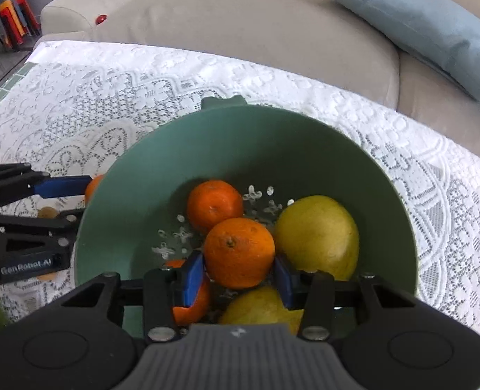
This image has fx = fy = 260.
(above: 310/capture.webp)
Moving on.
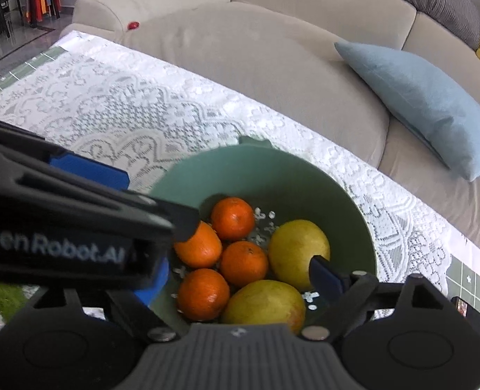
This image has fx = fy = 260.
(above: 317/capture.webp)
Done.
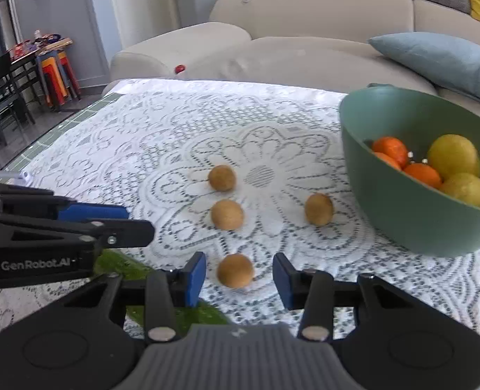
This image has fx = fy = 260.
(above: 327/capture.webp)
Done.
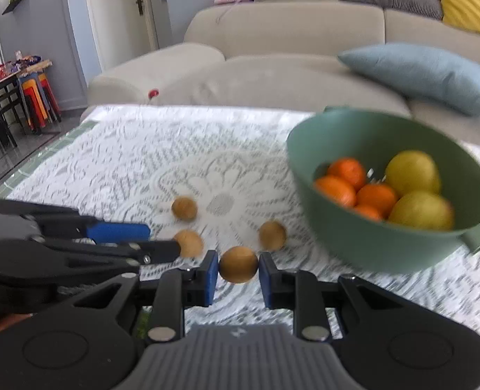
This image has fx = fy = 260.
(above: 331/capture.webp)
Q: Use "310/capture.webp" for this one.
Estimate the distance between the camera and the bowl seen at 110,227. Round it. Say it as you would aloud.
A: Sixteen centimetres
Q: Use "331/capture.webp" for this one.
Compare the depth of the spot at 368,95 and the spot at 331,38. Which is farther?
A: The spot at 331,38
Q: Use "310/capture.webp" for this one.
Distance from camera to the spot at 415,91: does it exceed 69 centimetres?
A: No
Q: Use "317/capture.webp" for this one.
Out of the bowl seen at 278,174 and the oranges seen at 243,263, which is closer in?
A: The oranges
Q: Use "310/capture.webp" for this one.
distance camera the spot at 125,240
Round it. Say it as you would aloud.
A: Seventeen centimetres
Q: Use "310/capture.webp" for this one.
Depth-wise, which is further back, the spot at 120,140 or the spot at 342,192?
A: The spot at 120,140
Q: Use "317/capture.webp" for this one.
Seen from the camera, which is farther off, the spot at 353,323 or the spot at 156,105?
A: The spot at 156,105
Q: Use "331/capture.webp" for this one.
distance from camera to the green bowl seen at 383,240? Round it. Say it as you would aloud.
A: Fourteen centimetres
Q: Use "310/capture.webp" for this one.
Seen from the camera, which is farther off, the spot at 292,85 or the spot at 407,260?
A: The spot at 292,85
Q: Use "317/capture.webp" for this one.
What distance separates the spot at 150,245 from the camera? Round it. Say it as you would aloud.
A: Seven centimetres
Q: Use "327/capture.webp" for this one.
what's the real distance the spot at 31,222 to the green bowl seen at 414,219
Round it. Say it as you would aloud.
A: Twenty-two centimetres
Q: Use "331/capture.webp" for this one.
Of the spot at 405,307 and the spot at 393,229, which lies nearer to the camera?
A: The spot at 405,307
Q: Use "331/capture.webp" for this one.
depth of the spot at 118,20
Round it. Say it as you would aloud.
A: Two hundred one centimetres
